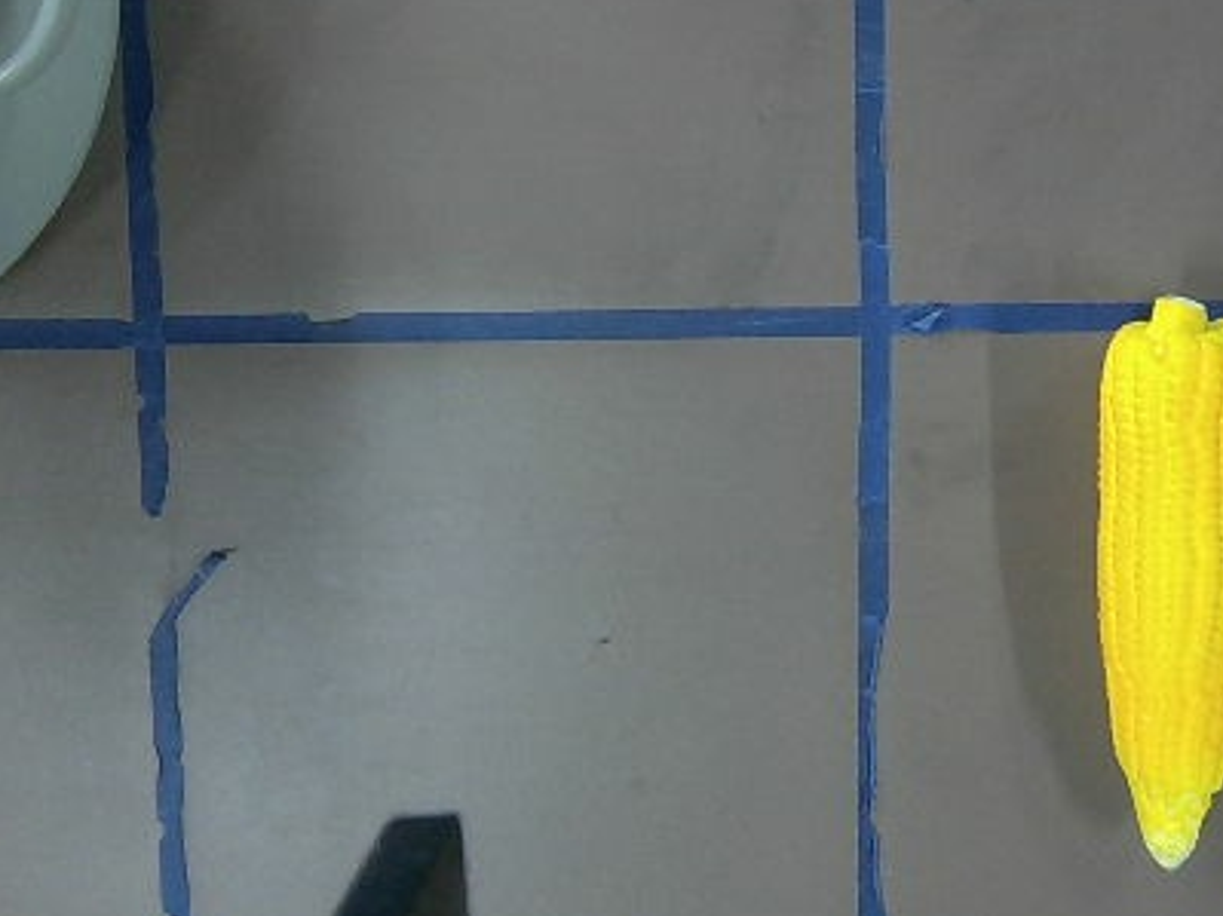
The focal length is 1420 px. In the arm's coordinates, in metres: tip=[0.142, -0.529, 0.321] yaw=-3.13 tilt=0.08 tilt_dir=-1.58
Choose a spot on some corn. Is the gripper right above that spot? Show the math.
Corn: at (1178, 387)
Going straight down, the gripper lands at: (828, 476)
Gap right in the image ≈ 0.105 m
Gap up in the image ≈ 0.031 m
Image right, in the arm's axes = (cos(yaw), sin(yaw)) = (cos(-3.13), sin(-3.13)) = (-1.000, -0.012)
Image up, in the arm's axes = (-sin(yaw), cos(yaw)) = (0.012, -1.000)
Move = gap right × image right + gap up × image up = 0.105 × (-1.000, -0.012) + 0.031 × (0.012, -1.000) = (-0.105, -0.032) m
Goal = tip + move = (0.142, -0.529) + (-0.105, -0.032) = (0.037, -0.561) m
Length of the move = √((-0.105)² + (-0.032)²) = 0.110 m
Lined up (within 0.02 m)? 0.110 ≥ 0.02, so no
